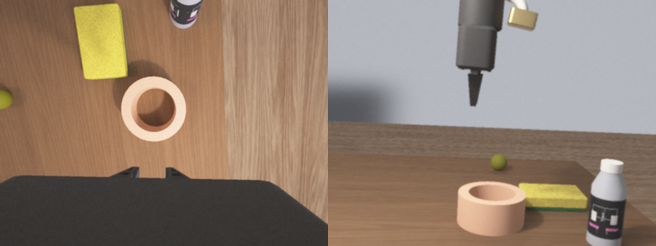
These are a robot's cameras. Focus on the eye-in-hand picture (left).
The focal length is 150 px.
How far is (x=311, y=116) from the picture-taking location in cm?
91.0

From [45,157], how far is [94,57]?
23.7 centimetres

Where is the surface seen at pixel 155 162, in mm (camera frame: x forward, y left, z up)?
(322, 18, -84)

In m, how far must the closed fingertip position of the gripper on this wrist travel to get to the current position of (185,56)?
0.234

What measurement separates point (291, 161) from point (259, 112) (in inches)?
15.37

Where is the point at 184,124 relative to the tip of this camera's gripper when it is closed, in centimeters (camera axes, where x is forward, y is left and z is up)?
(18.3, -5.1, 3.7)

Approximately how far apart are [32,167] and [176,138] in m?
0.316

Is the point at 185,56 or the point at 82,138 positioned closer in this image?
the point at 185,56

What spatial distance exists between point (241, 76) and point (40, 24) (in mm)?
904

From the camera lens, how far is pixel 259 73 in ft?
2.859

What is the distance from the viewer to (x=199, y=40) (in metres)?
0.278

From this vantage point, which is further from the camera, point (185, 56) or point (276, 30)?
point (276, 30)

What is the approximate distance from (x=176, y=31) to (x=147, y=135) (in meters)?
0.197

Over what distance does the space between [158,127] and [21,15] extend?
32.0cm

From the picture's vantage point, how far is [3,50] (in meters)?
0.286

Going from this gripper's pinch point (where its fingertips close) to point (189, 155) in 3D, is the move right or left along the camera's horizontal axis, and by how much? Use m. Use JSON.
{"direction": "right", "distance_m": 0.063}

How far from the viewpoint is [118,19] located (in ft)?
0.821

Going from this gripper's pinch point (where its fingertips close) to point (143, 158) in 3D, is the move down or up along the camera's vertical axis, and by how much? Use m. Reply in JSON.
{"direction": "down", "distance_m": 0.036}

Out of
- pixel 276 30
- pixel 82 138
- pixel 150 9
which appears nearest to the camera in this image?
pixel 150 9

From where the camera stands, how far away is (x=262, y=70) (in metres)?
0.868

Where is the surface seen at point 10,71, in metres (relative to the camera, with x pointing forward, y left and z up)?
(0.293, 0.295, 0.099)

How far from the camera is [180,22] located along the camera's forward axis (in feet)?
0.836

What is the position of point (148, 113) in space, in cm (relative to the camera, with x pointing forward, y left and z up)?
(30.3, 3.0, 1.9)

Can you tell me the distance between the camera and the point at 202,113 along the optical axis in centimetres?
30.2

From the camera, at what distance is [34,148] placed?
321mm

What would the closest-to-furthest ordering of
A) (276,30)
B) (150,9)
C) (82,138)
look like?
(150,9)
(82,138)
(276,30)
